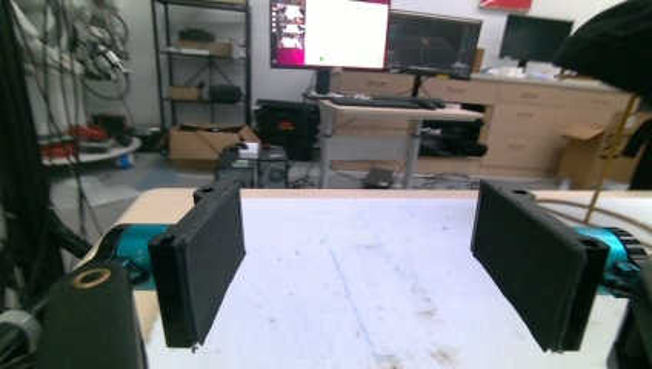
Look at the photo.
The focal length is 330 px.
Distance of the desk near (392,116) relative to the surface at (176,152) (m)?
1.62
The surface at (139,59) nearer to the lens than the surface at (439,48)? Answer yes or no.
no
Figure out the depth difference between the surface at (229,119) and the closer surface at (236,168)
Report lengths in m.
1.53
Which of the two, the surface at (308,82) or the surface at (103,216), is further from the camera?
surface at (308,82)
